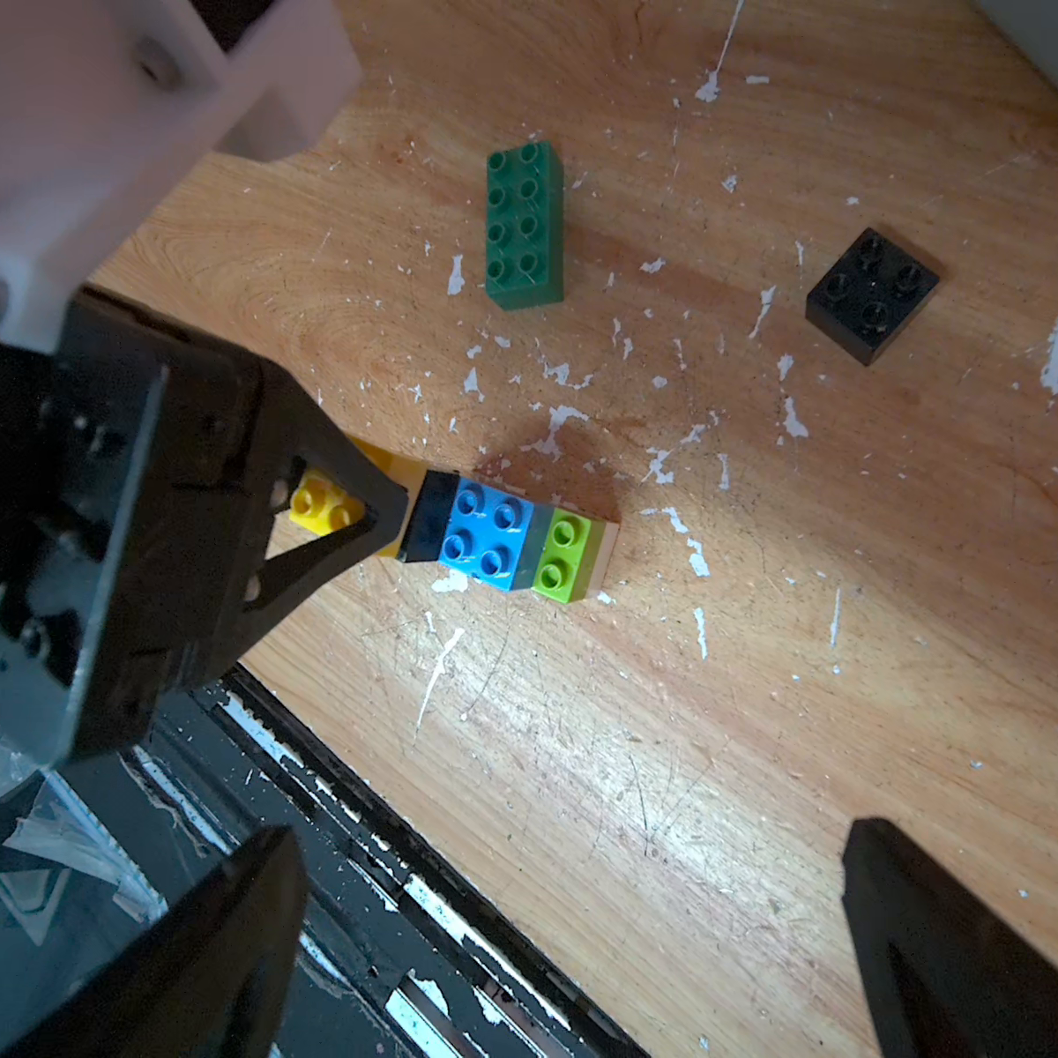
> If the image were flipped only top to bottom, which side of the long dark green brick at <524, 223> would the square black brick at <872, 293> be on, right or left?
right
> Would pushing the square black brick at <872, 293> to the left, as seen from the camera, move it toward the long dark green brick at <524, 223>?
yes
